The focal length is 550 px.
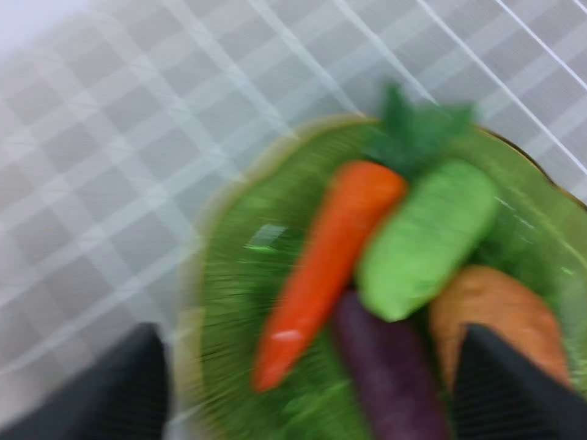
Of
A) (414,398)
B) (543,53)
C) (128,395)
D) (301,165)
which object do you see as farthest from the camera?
(543,53)

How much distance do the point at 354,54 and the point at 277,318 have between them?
19.8 cm

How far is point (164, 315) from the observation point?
12.41 inches

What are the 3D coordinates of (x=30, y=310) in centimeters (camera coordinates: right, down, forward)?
(-14.7, 5.1, 31.1)

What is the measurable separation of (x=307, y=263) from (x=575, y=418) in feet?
0.742

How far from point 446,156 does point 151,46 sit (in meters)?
0.208

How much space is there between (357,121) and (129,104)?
0.148 meters

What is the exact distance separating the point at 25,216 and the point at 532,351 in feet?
0.940

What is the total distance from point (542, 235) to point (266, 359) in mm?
175

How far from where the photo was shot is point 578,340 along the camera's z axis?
0.315 metres

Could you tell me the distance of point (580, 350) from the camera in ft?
1.027

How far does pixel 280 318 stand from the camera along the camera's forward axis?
0.292m

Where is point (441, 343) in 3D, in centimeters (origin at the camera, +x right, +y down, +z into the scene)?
(7.5, 6.2, 27.8)

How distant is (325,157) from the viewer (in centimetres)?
32.5

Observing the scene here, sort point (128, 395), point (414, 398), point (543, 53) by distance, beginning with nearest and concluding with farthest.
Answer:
point (128, 395) → point (414, 398) → point (543, 53)

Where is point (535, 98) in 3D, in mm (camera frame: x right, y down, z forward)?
(168, -85, 385)

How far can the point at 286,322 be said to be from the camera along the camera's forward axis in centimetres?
29.0

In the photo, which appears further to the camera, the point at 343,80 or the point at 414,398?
the point at 343,80

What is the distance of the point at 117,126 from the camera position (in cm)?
35.3

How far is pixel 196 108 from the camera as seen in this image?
0.362 m

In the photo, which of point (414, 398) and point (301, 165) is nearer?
point (414, 398)

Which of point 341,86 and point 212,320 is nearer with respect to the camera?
point 212,320

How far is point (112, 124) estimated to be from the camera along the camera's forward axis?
1.161 feet
